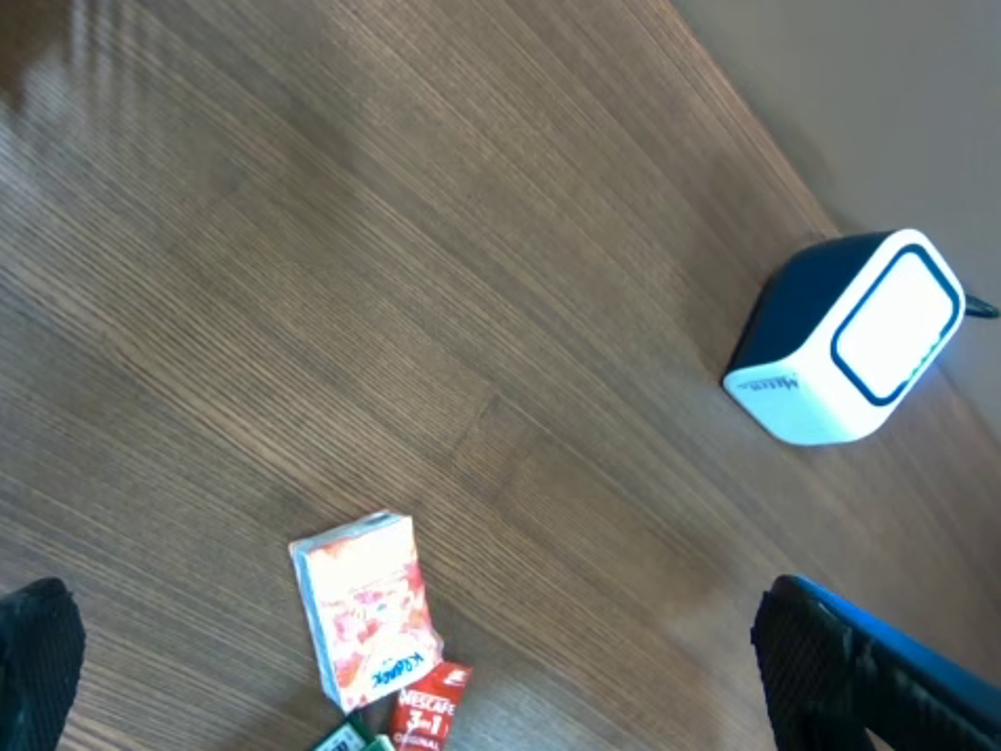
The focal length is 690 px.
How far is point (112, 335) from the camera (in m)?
0.279
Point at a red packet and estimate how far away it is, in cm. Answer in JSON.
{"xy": [427, 701], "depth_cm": 33.2}
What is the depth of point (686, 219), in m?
0.433
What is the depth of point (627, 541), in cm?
40.1
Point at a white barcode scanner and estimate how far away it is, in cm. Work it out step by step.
Location: (856, 316)
Edges: (766, 427), (920, 234)
Span in pixels = sqrt((920 - 766)^2 + (427 - 234)^2) = 247 px
Physical span ≈ 14.3 cm
Depth = focal length * physical span / span in pixels = 690 * 14.3 / 247 = 39.9 cm
